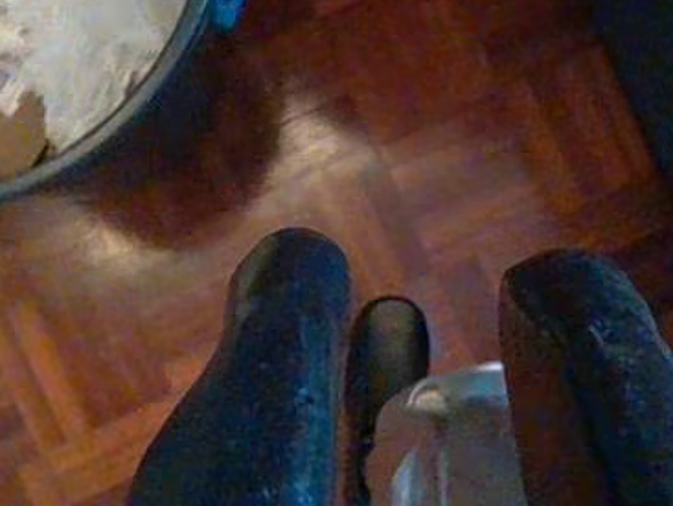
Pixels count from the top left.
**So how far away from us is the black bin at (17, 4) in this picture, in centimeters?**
Estimated at 48.7 cm.

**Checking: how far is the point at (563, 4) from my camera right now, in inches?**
Approximately 26.0 in.

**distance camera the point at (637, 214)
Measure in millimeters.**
Roughly 655 mm.

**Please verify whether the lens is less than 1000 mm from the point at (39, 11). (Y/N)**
Y

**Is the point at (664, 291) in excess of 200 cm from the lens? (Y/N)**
N

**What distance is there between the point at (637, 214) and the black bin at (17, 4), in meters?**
Just about 0.520 m.

